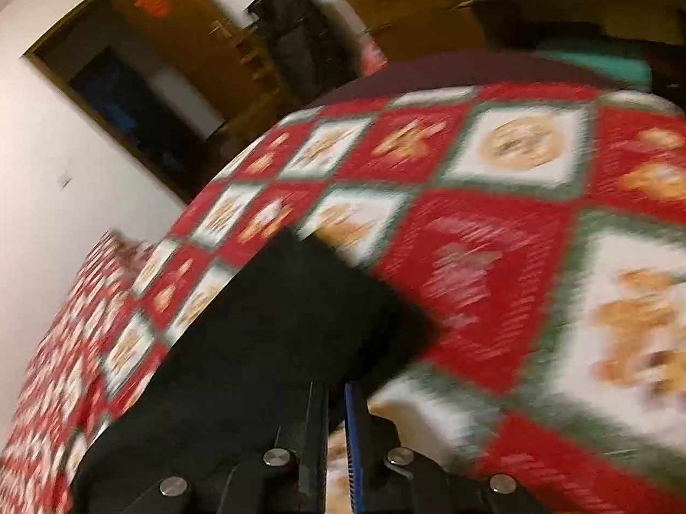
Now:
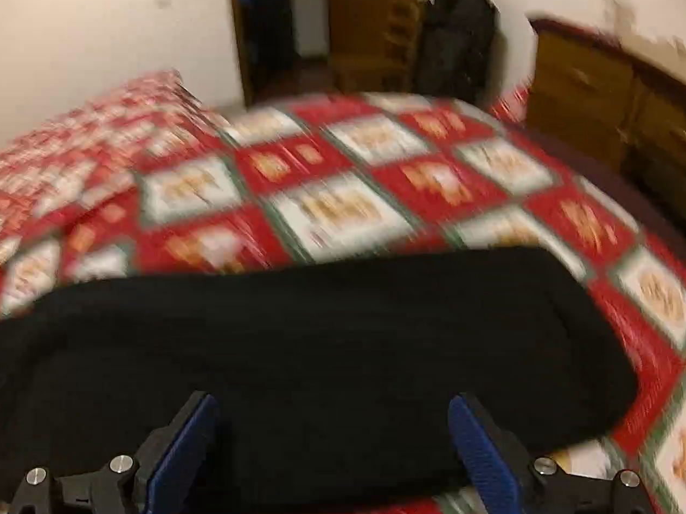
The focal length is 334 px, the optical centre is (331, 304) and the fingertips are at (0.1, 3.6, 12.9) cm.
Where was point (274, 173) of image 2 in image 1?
[165, 302]
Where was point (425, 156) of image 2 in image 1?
[256, 200]
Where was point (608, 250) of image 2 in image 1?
[435, 148]
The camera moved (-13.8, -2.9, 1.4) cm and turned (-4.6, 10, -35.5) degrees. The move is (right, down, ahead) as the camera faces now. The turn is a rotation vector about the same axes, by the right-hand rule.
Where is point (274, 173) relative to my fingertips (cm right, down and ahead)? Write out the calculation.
In image 1: (165, 302)
Lens distortion: too large to triangulate
Depth ~ 28.3 cm
Right of the camera ~ -5.1 cm
Down from the camera ~ -11.9 cm
Offset = (right, down, depth) - fingertips = (-5.1, -11.9, 28.3) - (0.1, 3.6, 12.9) = (-5.2, -15.5, 15.4) cm
If I closed now, would that point be between the fingertips? no
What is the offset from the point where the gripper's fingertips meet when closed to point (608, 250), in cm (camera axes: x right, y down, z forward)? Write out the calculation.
In image 1: (435, 148)
Lens distortion: too large to triangulate
Depth ~ 20.7 cm
Right of the camera ~ 23.4 cm
Down from the camera ~ -4.6 cm
Offset = (right, down, depth) - fingertips = (23.4, -4.6, 20.7) - (0.1, 3.6, 12.9) = (23.3, -8.2, 7.8) cm
If I closed now, would that point be between the fingertips? no
